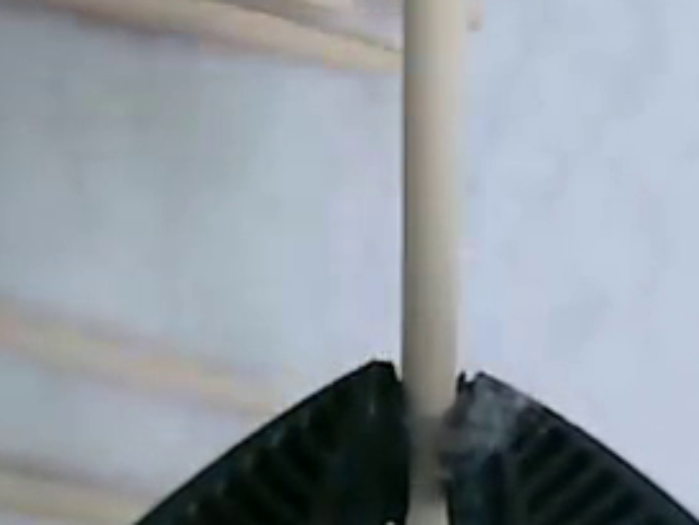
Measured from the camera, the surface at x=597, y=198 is 20 cm away.
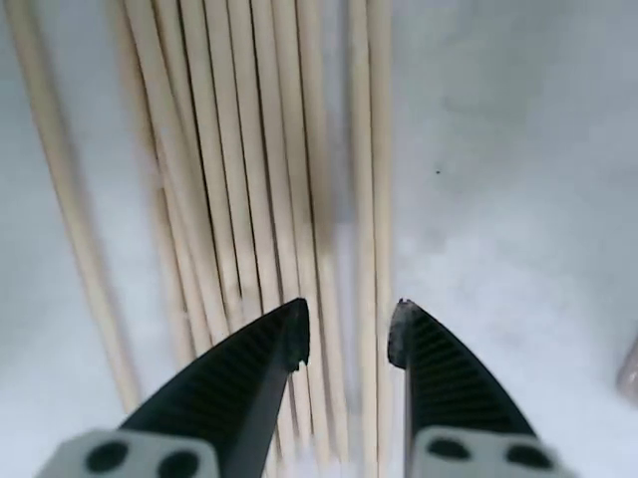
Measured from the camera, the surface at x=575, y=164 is 16 cm away.
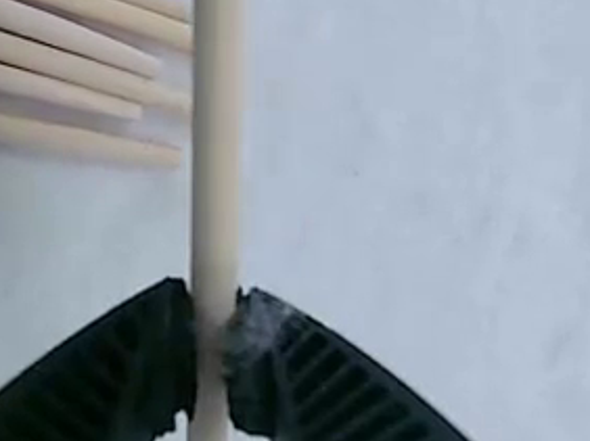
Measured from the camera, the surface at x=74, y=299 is 19 cm away.
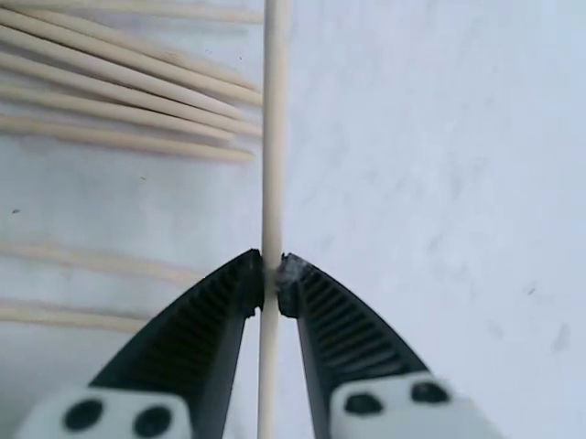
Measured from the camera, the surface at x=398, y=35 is 20 cm away.
